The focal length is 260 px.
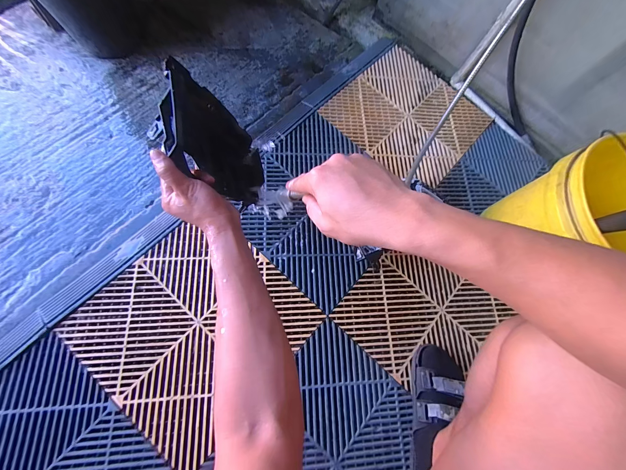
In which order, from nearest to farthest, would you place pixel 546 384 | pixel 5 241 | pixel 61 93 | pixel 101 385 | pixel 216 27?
pixel 546 384, pixel 101 385, pixel 5 241, pixel 61 93, pixel 216 27

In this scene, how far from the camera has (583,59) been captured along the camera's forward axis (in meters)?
0.66

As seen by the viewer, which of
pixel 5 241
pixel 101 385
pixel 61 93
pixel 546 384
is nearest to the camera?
pixel 546 384

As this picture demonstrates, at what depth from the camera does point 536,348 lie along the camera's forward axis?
0.27 metres

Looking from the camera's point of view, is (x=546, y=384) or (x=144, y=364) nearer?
(x=546, y=384)

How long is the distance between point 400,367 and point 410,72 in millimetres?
862

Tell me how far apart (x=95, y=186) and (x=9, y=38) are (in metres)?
0.68

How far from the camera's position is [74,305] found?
0.53 metres

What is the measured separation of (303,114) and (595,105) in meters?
0.79

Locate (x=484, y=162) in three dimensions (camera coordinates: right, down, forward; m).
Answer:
(0.510, -0.216, 0.784)

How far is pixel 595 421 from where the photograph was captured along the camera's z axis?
0.753 feet

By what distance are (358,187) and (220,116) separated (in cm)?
35.2

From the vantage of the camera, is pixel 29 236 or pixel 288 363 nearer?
pixel 288 363

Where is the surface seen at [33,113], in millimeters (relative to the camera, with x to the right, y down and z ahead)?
(-763, -331, 717)

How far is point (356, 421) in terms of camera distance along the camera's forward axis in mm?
542

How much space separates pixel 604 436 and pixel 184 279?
64.3 cm

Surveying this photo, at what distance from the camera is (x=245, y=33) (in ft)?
2.85

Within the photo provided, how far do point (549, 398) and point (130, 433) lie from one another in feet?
2.12

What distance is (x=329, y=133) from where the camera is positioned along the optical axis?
0.74 meters

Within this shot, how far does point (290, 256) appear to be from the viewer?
622mm

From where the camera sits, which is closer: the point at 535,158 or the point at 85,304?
the point at 85,304

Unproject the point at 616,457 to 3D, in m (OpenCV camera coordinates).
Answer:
(0.260, 0.190, 0.225)

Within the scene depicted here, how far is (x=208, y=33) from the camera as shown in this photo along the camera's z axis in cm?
86.1
